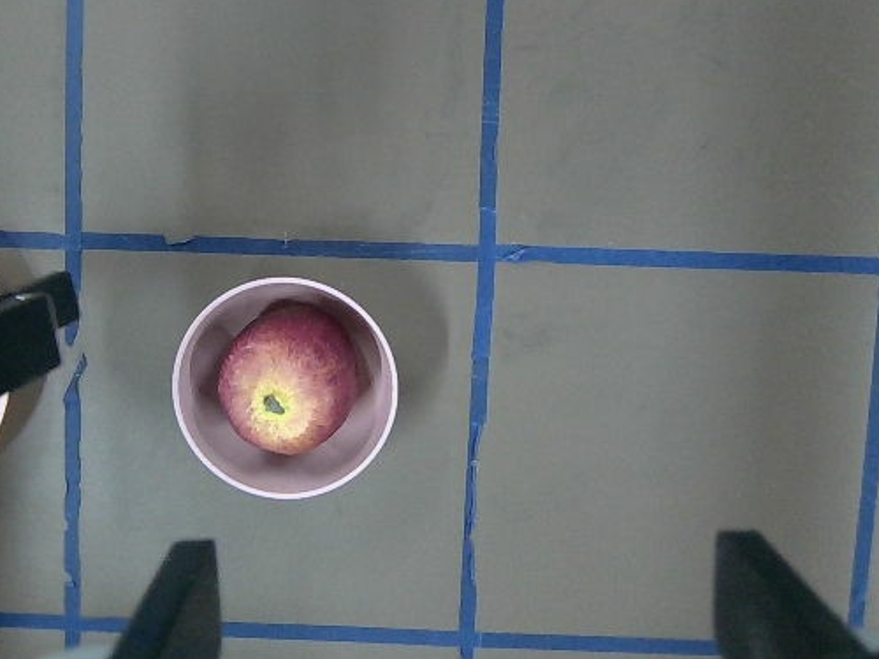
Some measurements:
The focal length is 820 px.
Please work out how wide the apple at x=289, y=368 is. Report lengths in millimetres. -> 77 mm
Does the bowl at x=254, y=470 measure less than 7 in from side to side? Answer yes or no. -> yes
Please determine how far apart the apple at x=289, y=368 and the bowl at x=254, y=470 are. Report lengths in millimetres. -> About 70 mm.
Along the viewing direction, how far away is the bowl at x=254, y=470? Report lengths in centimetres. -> Somewhere near 44.7 cm.
